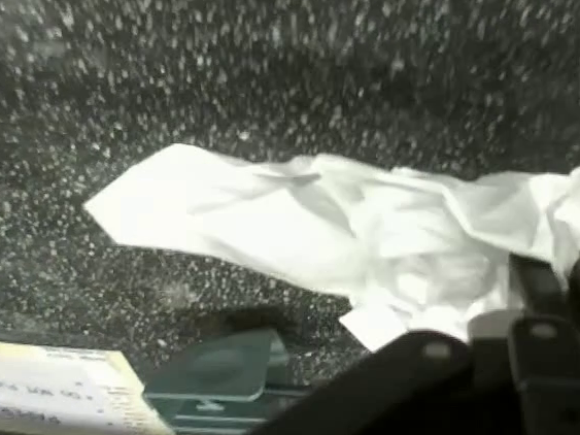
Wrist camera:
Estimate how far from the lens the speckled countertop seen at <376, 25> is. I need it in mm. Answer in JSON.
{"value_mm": 231}
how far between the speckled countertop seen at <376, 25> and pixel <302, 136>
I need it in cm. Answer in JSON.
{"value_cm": 6.0}
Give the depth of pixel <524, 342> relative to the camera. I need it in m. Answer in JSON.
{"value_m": 0.119}
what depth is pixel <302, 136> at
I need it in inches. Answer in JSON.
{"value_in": 10.9}
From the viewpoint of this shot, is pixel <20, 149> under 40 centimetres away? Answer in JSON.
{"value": true}
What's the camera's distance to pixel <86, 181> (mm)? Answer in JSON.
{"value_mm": 332}
